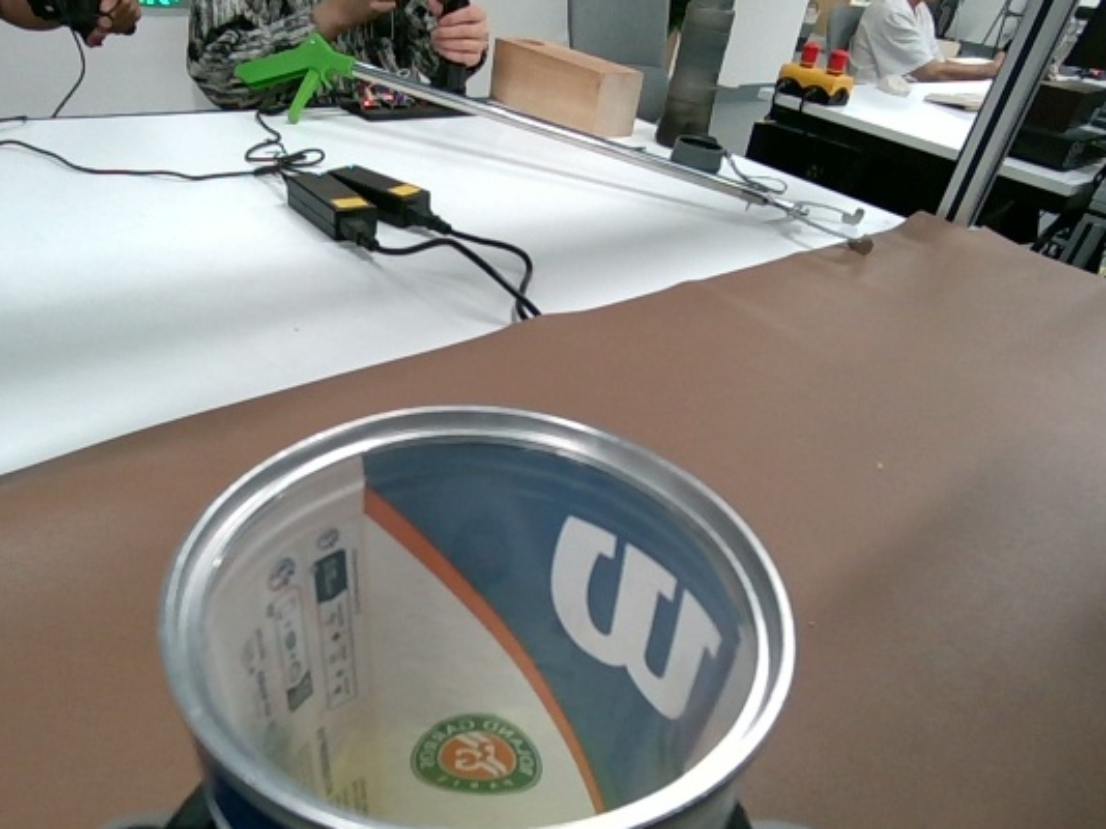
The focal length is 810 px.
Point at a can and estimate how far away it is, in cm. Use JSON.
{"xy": [481, 651], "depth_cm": 16.2}
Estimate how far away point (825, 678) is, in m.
0.369
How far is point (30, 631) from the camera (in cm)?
33.0
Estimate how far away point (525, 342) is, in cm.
59.0
